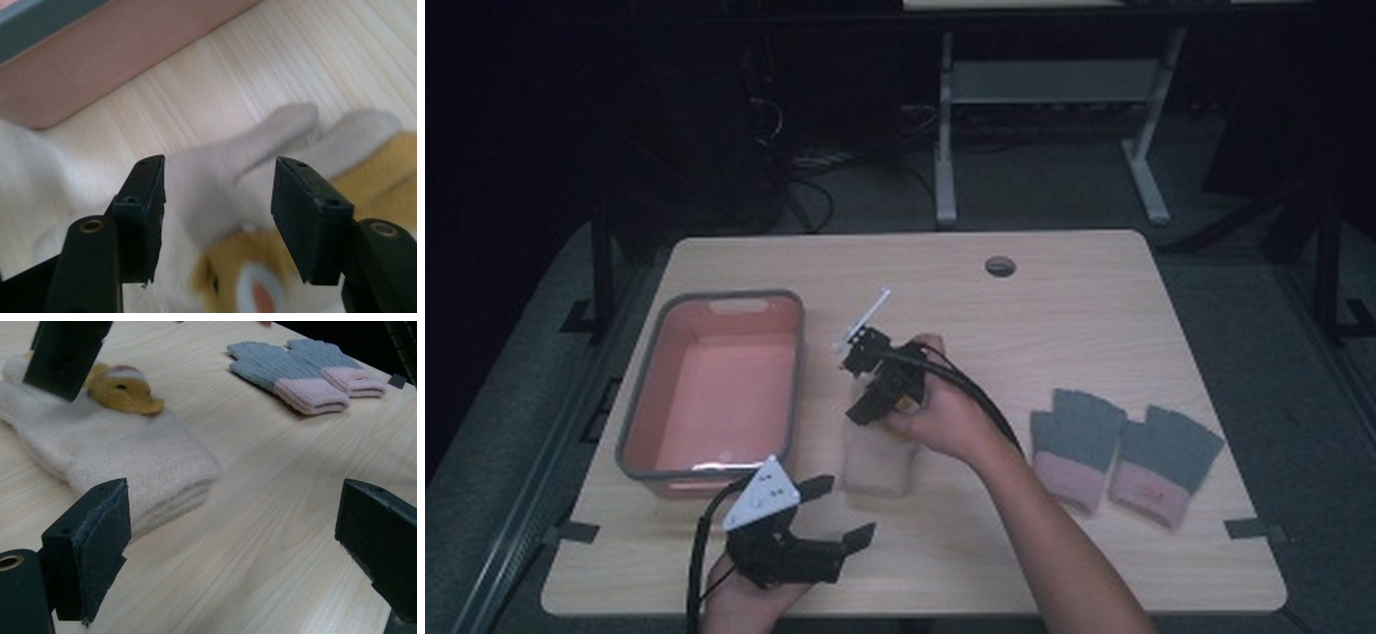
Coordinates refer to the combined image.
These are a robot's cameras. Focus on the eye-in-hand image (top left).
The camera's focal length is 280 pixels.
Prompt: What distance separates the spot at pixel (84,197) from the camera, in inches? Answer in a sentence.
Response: Relative to the camera, the spot at pixel (84,197) sits at a depth of 6.5 inches.

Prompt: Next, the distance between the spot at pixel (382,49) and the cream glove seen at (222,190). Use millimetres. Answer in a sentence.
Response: The distance from the spot at pixel (382,49) to the cream glove seen at (222,190) is 135 millimetres.

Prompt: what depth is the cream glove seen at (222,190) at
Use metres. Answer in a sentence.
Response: The camera is separated from the cream glove seen at (222,190) by 0.158 metres.

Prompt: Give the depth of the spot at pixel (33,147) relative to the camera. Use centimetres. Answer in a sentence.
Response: In this image, the depth of the spot at pixel (33,147) is roughly 17.1 centimetres.

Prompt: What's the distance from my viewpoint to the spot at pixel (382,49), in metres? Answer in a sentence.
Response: Measured from the camera, the spot at pixel (382,49) is 0.183 metres away.

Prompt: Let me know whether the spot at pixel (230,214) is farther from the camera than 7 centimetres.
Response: yes

